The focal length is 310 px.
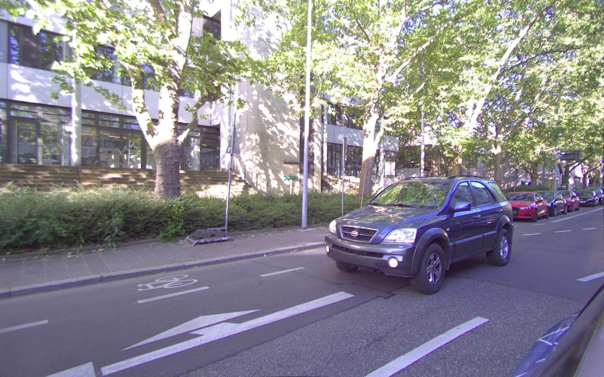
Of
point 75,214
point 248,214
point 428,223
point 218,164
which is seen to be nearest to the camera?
point 428,223

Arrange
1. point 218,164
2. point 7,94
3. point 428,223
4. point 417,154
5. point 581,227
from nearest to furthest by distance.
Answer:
point 428,223
point 581,227
point 7,94
point 218,164
point 417,154

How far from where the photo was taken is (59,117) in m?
20.6

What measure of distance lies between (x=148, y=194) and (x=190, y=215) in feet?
5.66

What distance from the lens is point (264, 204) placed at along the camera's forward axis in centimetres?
1085

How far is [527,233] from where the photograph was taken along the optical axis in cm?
1034

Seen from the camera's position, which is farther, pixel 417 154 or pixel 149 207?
pixel 417 154

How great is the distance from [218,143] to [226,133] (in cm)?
437

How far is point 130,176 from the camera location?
14647 millimetres

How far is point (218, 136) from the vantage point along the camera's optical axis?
74.7ft

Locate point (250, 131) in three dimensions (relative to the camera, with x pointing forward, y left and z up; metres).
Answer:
(19.06, 2.88, 3.16)

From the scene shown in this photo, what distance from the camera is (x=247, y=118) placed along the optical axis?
19.1m

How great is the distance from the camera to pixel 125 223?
292 inches

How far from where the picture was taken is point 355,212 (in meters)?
5.32

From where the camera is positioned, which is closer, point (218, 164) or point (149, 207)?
point (149, 207)

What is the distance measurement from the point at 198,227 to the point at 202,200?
1507mm

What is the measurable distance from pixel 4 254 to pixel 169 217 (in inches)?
122

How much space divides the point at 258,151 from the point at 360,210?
1442 cm

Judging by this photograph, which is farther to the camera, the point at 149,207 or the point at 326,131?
the point at 326,131

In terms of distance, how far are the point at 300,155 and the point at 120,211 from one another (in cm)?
1486

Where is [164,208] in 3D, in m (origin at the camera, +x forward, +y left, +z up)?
(7.99, 3.41, -0.58)

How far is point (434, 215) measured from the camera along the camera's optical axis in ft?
15.7

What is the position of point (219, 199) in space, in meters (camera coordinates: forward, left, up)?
(10.01, 2.53, -0.46)
